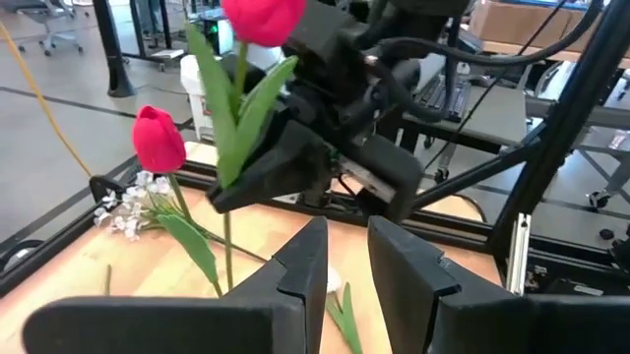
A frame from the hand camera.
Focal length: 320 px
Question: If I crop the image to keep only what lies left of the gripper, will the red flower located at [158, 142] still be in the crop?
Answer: yes

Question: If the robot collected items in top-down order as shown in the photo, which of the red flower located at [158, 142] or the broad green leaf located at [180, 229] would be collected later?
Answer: the broad green leaf

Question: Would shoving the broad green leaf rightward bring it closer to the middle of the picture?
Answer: yes

